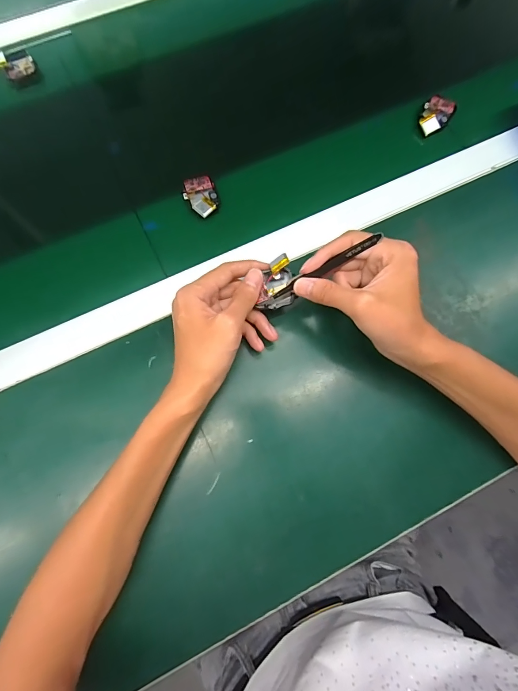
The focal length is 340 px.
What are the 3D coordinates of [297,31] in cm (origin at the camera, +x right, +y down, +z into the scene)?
(12.2, -99.1, 106.2)

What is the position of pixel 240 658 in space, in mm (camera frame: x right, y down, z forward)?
(-24, 402, 433)

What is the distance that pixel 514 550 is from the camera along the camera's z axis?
96.8 centimetres

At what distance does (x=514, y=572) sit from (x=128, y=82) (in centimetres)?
182.1

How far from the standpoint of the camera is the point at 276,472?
13.09 inches

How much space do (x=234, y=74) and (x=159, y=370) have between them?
4.080 feet

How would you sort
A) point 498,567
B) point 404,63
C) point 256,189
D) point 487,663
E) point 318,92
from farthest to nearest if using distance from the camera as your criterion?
point 404,63 → point 318,92 → point 498,567 → point 256,189 → point 487,663

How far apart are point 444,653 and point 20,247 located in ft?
3.06

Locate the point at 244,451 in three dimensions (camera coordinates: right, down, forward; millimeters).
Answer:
(-15, 105, 334)

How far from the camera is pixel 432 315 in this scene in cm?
37.6

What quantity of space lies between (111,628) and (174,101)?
1.38 m

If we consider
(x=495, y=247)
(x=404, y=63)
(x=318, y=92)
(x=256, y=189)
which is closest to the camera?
(x=495, y=247)

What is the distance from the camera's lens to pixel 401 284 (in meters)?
0.28

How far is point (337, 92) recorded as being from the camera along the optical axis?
1.23 m

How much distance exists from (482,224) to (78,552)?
0.53m

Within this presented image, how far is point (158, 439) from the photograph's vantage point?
0.899ft

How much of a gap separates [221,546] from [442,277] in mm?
363

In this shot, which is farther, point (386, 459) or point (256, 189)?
point (256, 189)

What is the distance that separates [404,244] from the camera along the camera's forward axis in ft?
0.92

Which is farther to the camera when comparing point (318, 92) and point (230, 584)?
point (318, 92)

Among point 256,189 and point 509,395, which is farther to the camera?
point 256,189

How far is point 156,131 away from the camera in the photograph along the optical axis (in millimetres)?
1169

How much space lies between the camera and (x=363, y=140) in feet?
1.63
